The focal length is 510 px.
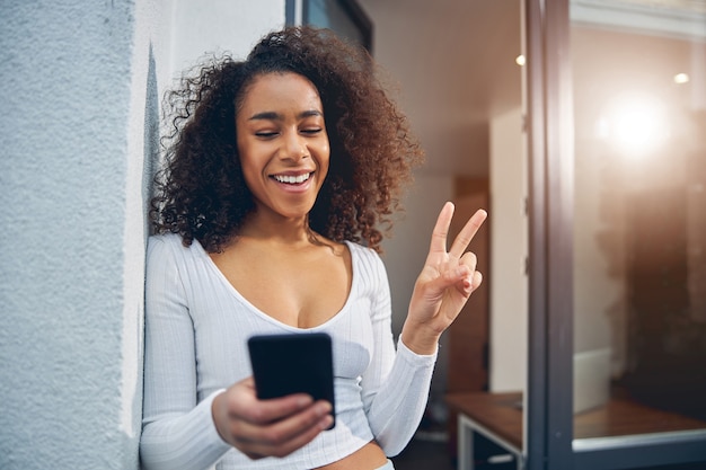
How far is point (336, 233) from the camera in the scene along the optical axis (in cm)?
108

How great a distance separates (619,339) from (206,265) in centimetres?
233

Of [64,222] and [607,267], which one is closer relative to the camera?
[64,222]

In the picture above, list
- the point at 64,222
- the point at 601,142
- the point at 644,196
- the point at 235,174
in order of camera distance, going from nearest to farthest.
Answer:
the point at 64,222 < the point at 235,174 < the point at 601,142 < the point at 644,196

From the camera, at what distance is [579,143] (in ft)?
6.72

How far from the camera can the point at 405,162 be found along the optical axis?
1152mm

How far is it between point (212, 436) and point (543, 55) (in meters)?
1.56

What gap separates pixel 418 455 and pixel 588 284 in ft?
6.75

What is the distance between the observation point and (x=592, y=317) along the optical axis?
7.54 ft

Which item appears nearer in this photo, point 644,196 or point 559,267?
point 559,267

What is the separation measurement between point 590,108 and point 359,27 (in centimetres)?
99

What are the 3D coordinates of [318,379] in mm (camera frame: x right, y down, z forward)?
(-43, 181, 636)

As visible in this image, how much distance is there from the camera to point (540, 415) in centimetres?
166

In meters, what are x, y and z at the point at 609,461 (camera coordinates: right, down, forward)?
(0.88, 0.78, 1.74)

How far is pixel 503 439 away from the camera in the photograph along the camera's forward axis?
212cm

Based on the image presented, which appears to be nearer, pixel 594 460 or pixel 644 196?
pixel 594 460

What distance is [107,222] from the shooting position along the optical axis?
2.42ft

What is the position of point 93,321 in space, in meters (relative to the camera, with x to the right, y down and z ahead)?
(-0.37, 0.13, 0.73)

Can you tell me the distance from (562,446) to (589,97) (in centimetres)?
134

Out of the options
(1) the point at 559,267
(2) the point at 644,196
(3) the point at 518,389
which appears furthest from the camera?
(3) the point at 518,389

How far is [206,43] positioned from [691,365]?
2543 mm

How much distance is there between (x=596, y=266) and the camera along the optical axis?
92.5 inches

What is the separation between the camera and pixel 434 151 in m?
4.74
